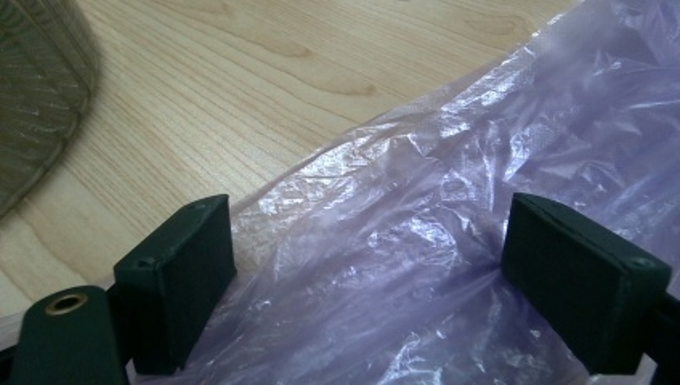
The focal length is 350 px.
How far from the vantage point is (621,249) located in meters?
0.061

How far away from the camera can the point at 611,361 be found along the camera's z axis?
2.42 inches

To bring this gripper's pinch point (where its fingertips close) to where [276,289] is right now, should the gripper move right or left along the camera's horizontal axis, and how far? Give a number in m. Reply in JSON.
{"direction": "left", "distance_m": 0.026}

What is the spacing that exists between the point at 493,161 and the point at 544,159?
1.8 centimetres

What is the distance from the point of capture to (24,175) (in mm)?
113

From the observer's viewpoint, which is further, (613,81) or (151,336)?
(613,81)

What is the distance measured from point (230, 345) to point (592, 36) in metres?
0.182

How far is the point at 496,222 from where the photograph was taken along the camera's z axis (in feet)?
0.345

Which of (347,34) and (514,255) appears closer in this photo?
(514,255)

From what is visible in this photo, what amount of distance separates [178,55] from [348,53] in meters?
0.071

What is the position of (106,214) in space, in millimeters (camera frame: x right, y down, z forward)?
(-74, 7, 110)

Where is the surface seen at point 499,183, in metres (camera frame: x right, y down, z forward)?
(0.052, -0.003, 0.112)

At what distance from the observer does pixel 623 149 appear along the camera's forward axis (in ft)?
0.384

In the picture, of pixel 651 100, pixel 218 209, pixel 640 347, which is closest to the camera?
pixel 640 347

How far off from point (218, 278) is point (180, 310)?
18 millimetres

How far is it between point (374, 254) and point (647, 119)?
111 mm

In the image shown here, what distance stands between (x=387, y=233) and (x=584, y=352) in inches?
2.13

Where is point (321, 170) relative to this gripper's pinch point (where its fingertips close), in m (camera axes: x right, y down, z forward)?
(-0.015, -0.016, 0.004)

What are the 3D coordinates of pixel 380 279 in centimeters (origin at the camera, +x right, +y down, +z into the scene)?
(1.2, 2.4, 9.8)

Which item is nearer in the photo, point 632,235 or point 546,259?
point 546,259

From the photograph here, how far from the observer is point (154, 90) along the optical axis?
5.34 inches

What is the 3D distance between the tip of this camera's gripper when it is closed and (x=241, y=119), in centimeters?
5.9

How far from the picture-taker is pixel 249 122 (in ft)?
0.417

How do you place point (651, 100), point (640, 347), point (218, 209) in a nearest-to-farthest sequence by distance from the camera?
point (640, 347) → point (218, 209) → point (651, 100)

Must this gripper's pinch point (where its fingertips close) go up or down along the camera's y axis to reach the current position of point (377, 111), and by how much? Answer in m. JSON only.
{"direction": "up", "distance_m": 0.039}

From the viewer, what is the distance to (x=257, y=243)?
105 mm

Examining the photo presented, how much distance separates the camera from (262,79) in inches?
5.41
